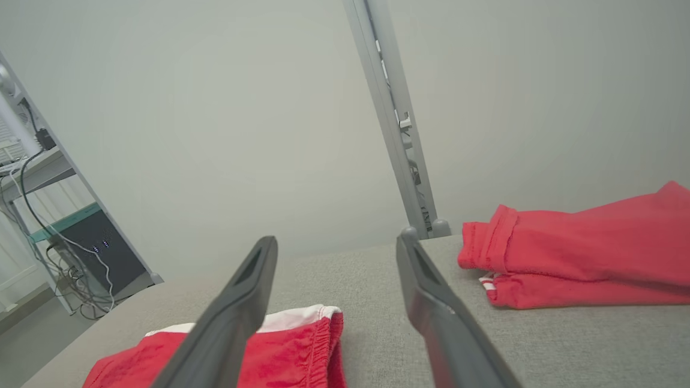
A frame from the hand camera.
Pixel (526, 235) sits 293 mm from the camera.
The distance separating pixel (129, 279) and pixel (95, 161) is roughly 981 mm.
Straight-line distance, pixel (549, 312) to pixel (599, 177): 494 mm.
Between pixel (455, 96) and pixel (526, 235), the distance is 384 mm.
